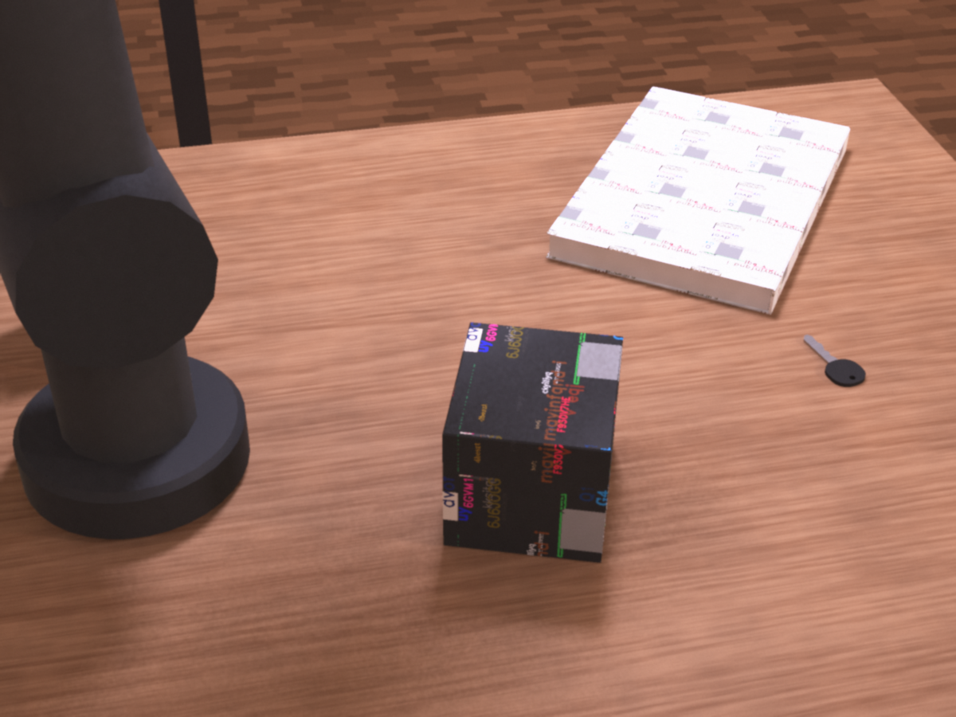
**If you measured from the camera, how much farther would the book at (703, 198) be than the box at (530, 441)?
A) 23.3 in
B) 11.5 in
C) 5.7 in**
B

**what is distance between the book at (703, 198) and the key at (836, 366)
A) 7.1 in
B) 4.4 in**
A

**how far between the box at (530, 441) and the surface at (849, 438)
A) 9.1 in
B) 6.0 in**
A

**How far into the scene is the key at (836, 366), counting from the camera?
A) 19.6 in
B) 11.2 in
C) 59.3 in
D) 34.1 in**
D

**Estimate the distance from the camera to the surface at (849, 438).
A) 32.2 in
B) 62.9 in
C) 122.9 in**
A

